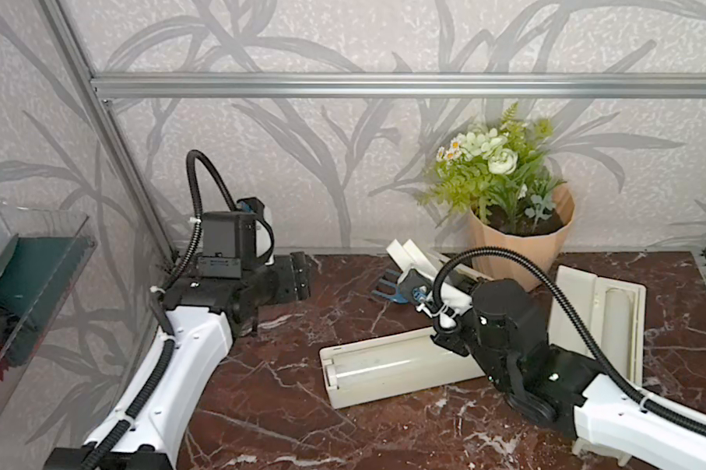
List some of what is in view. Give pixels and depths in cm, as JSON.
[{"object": "green cloth in tray", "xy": [33, 272], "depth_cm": 77.8}]
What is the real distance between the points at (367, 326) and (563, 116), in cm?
53.0
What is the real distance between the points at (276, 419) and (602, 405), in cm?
61.0
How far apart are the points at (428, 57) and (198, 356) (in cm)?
64.7
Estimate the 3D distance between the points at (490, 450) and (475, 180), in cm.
44.4
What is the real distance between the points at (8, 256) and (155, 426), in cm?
46.4
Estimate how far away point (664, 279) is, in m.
1.189
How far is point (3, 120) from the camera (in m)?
0.792
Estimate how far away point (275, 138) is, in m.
1.061
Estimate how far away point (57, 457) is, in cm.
44.8
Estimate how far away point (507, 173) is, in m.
0.931
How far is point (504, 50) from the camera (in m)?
0.938
